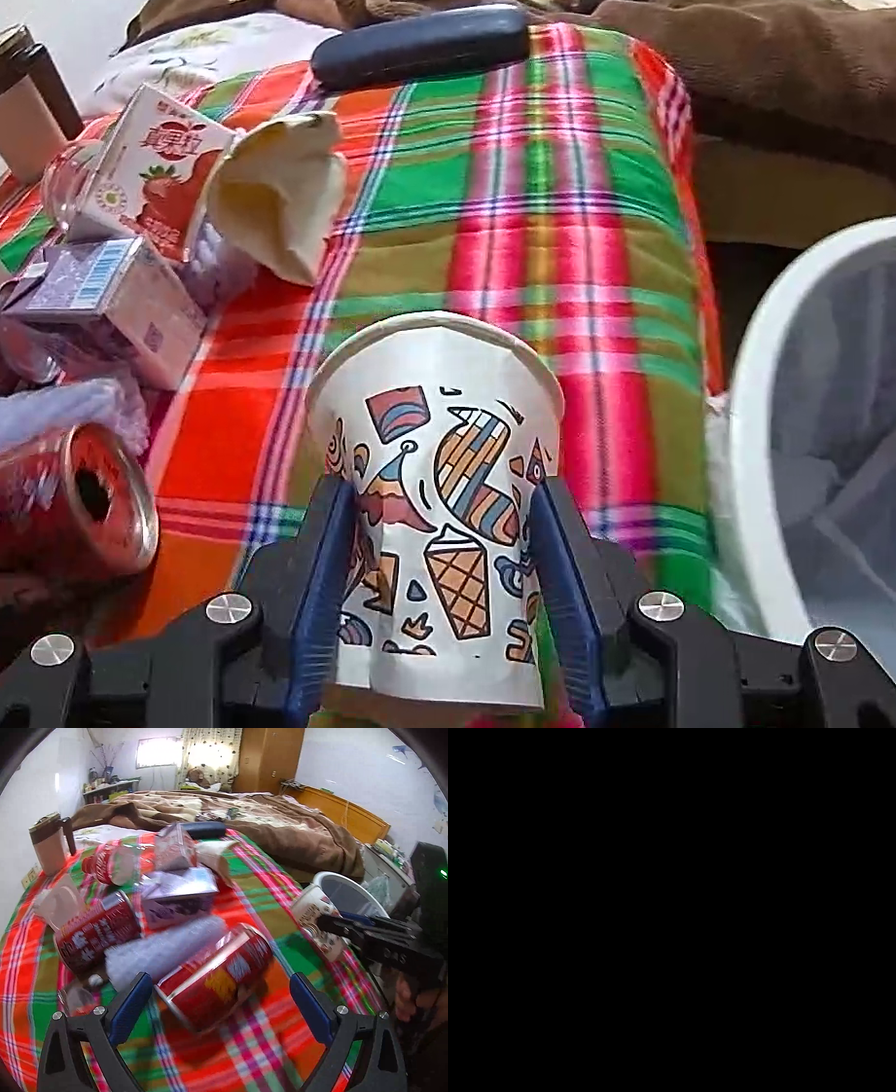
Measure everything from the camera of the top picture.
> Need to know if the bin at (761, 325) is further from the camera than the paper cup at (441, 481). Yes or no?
yes
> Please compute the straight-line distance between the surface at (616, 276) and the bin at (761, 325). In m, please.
roughly 0.054 m
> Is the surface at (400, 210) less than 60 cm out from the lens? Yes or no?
yes
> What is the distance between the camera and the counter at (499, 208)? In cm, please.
roughly 23.8 cm
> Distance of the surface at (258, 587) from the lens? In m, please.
roughly 0.085 m
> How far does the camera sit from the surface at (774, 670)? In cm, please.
roughly 6.8 cm
